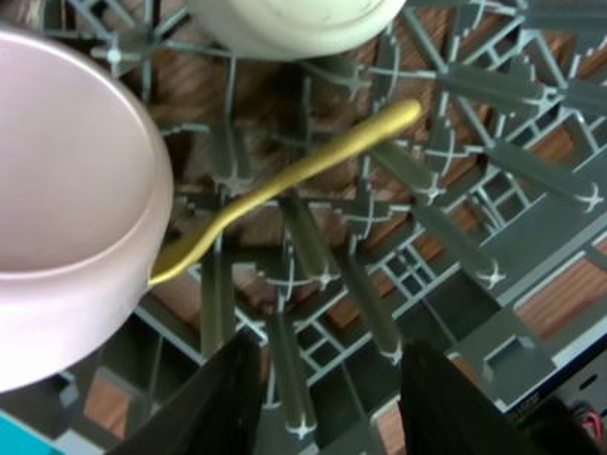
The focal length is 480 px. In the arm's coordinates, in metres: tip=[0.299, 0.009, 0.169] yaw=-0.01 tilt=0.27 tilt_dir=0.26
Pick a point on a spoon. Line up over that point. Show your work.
Spoon: at (181, 254)
Where the gripper would land: (245, 144)
Offset right in the image ~ -0.035 m
Offset up in the image ~ -0.045 m
Image right, in the arm's axes = (cos(yaw), sin(yaw)) = (cos(-0.01), sin(-0.01)) = (1.000, -0.010)
Image up, in the arm's axes = (-sin(yaw), cos(yaw)) = (0.010, 1.000)
Move = offset right * image right + offset up * image up = -0.035 * (1.000, -0.010) + (-0.045) * (0.010, 1.000) = (-0.035, -0.045) m
Target = tip + move = (0.299, 0.009) + (-0.035, -0.045) = (0.264, -0.036) m
Length of the move = sqrt((-0.035)**2 + (-0.045)**2) = 0.057 m
Already lined up (within 0.02 m)? 0.057 >= 0.02, so no
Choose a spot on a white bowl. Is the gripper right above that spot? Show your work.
White bowl: at (17, 186)
Where the gripper would land: (245, 144)
Offset right in the image ~ -0.069 m
Offset up in the image ~ 0.020 m (measured in the arm's xy plane; from this camera angle, the point appears below the landing spot)
Image right, in the arm's axes = (cos(yaw), sin(yaw)) = (cos(-0.01), sin(-0.01)) = (1.000, -0.010)
Image up, in the arm's axes = (-sin(yaw), cos(yaw)) = (0.010, 1.000)
Move = offset right * image right + offset up * image up = -0.069 * (1.000, -0.010) + 0.020 * (0.010, 1.000) = (-0.069, 0.021) m
Target = tip + move = (0.299, 0.009) + (-0.069, 0.021) = (0.230, 0.030) m
Length of the move = sqrt((-0.069)**2 + 0.021**2) = 0.072 m
Lined up (within 0.02 m)? 0.072 >= 0.02, so no
